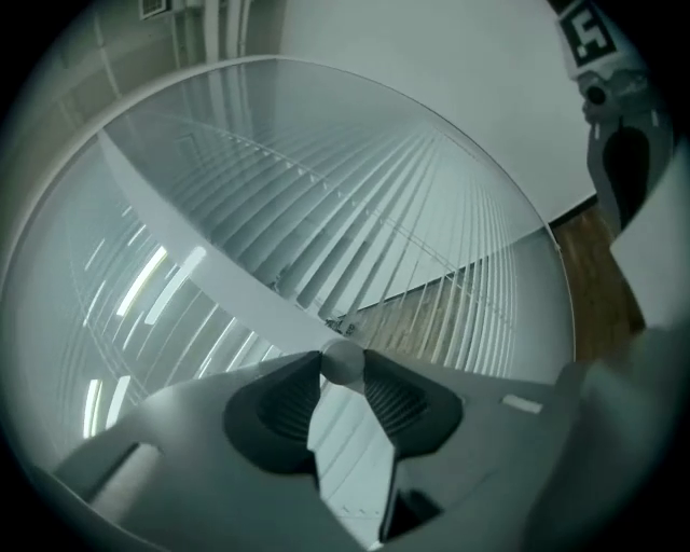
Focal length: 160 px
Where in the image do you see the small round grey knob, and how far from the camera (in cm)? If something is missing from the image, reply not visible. (343, 363), 9.9 cm
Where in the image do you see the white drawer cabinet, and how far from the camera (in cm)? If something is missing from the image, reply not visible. not visible
